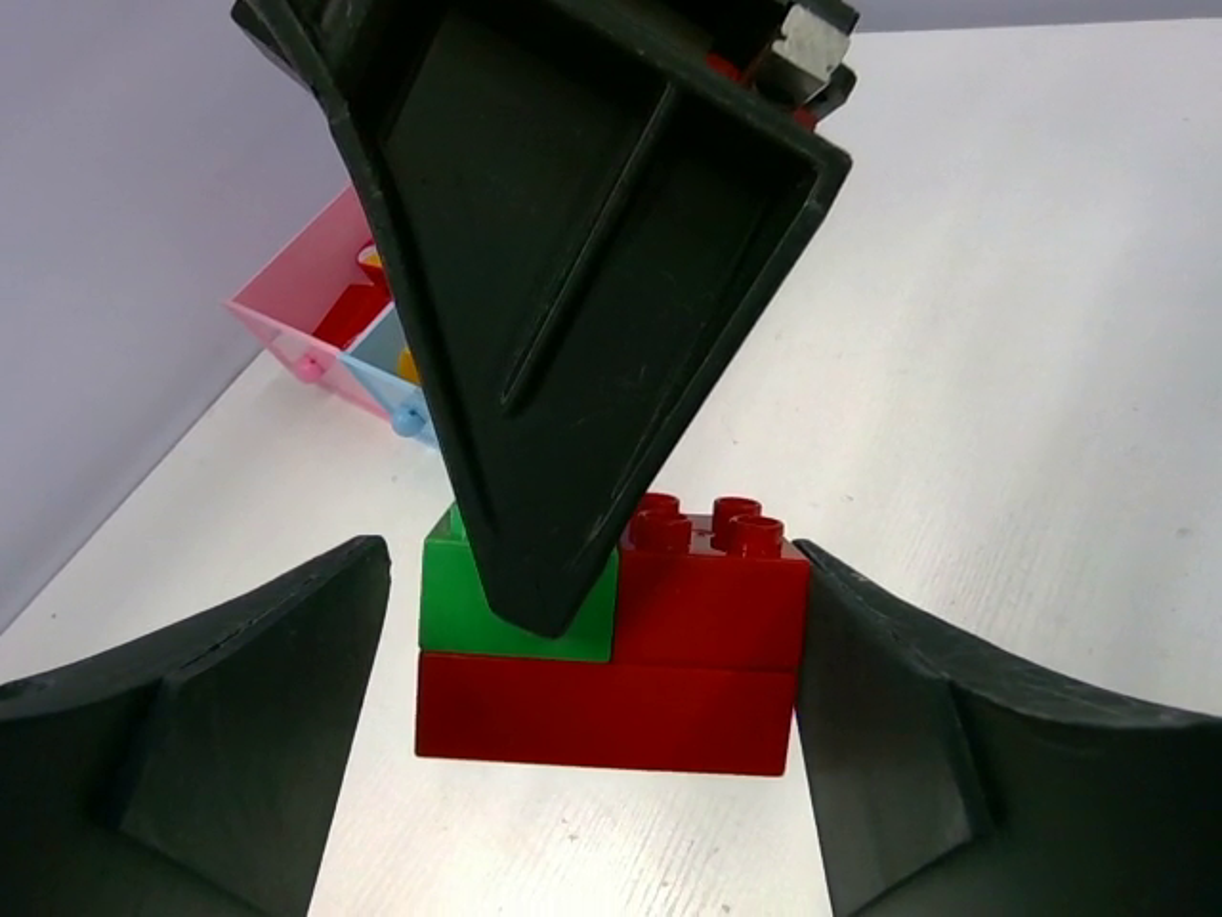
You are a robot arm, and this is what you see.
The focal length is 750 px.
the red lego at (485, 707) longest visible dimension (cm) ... 6.2
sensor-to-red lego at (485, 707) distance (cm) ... 12.4
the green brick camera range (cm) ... 12.1
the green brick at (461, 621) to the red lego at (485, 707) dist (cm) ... 1.6
